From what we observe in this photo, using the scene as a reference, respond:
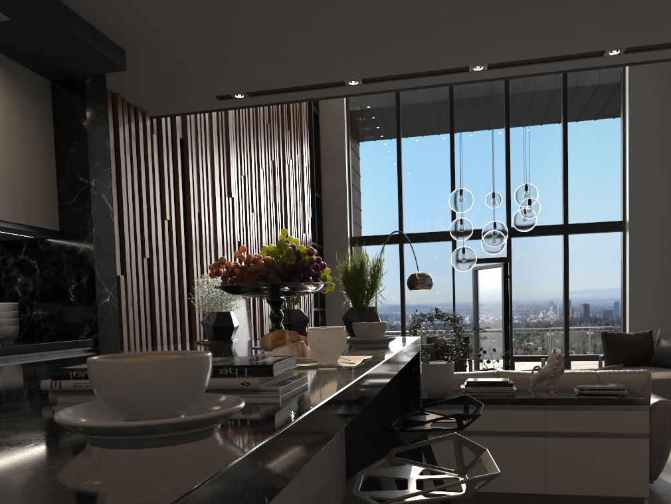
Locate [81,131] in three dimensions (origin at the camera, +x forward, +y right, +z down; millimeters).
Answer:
(3261, -1361, -633)

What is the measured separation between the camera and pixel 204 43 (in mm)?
3190

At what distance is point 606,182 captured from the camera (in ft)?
30.5

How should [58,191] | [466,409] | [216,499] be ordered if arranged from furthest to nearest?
[58,191] → [466,409] → [216,499]

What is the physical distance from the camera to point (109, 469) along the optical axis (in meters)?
0.37

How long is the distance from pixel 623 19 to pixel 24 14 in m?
2.77

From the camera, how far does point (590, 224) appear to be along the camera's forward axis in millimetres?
9168

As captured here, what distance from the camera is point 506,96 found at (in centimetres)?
963

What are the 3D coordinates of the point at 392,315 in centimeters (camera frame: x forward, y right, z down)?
(978, 97, 107)

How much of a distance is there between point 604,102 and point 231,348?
9196 millimetres

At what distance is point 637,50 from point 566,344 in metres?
6.46

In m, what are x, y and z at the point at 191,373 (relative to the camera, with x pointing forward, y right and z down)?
(0.46, -0.12, 0.10)

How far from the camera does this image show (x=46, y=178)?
319 cm

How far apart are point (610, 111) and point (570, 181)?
3.87 feet

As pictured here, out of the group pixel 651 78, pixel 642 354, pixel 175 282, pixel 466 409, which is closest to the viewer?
pixel 466 409

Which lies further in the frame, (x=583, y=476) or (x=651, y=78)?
(x=651, y=78)

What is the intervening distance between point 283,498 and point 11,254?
2.61 metres

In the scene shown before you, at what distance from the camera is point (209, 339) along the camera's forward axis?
216cm

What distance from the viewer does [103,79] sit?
3458mm

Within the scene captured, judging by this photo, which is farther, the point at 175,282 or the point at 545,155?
the point at 545,155

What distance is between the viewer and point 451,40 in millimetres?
3252

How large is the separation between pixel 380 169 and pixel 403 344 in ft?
27.9

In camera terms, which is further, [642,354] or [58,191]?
[642,354]
